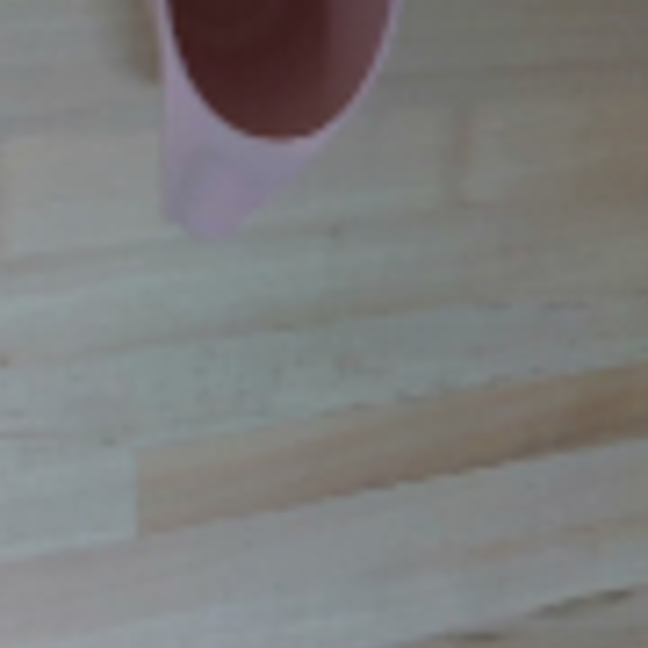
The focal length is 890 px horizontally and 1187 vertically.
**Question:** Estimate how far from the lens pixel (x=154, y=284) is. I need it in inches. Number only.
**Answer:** 15.2

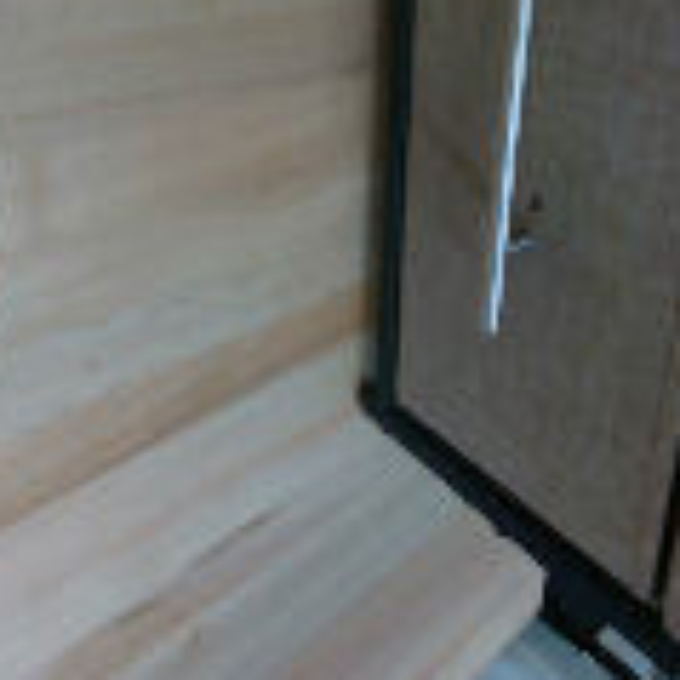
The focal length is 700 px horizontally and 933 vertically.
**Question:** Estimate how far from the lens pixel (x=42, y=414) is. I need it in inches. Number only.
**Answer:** 14.7

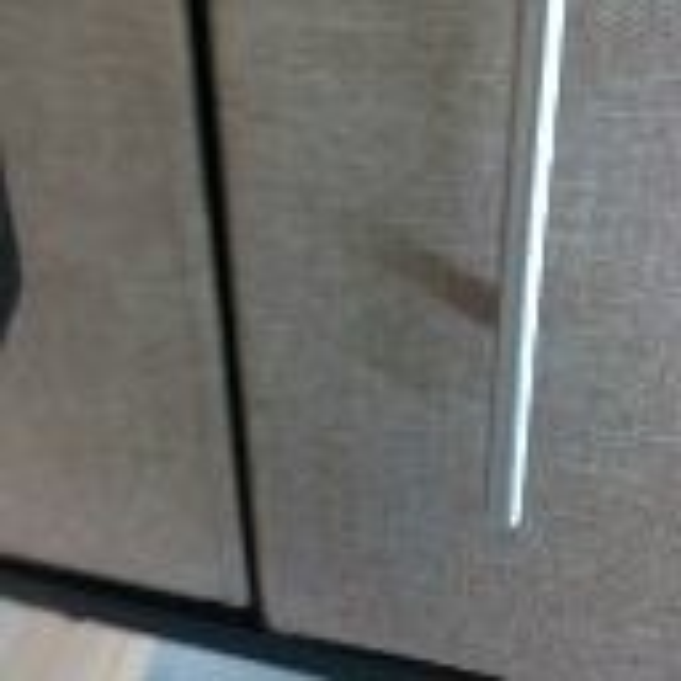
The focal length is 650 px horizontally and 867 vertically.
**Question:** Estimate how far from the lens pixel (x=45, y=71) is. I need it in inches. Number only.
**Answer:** 9.2

